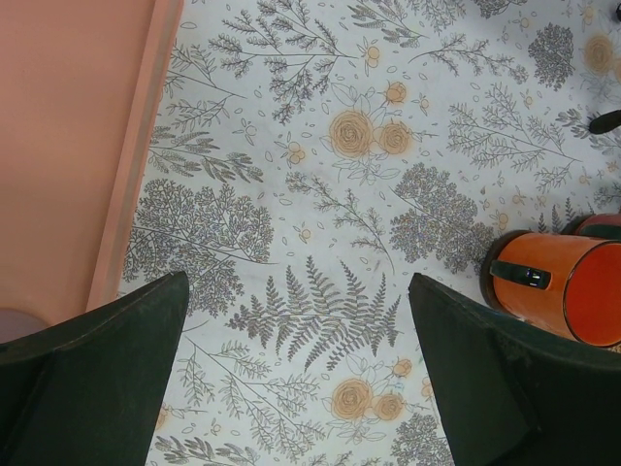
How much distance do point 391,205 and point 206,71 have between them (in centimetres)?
18.8

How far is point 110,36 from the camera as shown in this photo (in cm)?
25.3

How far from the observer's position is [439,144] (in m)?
0.35

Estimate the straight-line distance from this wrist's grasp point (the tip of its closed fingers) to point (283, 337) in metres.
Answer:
0.19

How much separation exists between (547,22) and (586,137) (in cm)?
12.2

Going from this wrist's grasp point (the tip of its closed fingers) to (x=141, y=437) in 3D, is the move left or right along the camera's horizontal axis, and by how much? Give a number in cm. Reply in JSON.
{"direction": "left", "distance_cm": 4.5}

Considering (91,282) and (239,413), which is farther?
(239,413)

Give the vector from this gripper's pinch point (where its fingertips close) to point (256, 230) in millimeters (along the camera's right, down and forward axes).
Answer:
(-36, -23, 160)

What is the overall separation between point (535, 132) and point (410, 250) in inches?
7.00

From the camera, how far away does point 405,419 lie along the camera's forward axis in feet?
1.20

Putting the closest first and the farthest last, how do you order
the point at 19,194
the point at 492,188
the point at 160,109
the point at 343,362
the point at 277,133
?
1. the point at 19,194
2. the point at 160,109
3. the point at 277,133
4. the point at 343,362
5. the point at 492,188

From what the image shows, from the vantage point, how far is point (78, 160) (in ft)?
0.83

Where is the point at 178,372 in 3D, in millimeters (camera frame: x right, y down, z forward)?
(-100, 109, 303)

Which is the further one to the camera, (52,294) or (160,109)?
(160,109)

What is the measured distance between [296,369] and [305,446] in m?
0.07

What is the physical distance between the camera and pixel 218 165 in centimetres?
29.7

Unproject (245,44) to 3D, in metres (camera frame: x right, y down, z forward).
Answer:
(-0.044, -0.149, 0.293)

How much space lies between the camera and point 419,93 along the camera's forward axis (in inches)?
13.26

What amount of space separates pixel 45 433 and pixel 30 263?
229mm

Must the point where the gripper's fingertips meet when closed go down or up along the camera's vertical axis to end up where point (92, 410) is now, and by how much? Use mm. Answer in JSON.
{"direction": "down", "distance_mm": 20}

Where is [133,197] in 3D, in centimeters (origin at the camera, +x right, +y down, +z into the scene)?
(-12.4, -2.8, 27.6)

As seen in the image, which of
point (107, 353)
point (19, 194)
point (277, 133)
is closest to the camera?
point (107, 353)

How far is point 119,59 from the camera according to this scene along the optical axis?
255mm

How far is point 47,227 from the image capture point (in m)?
0.25

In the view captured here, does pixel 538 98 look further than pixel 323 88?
Yes

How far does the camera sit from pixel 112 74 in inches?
10.02

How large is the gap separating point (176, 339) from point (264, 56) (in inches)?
9.46
